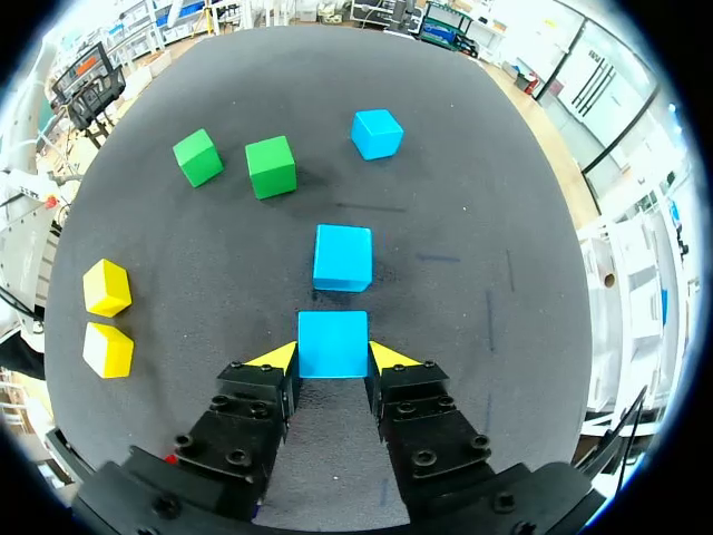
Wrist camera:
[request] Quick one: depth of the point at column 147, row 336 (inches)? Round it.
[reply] From the lens, the point at column 147, row 336 is about 5 in away.
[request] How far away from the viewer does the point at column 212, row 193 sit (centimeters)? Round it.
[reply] The point at column 212, row 193 has a depth from the camera of 16 cm.
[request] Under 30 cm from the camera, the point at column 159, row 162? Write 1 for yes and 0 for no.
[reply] 1
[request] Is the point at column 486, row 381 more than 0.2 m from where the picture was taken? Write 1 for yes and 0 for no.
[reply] 0
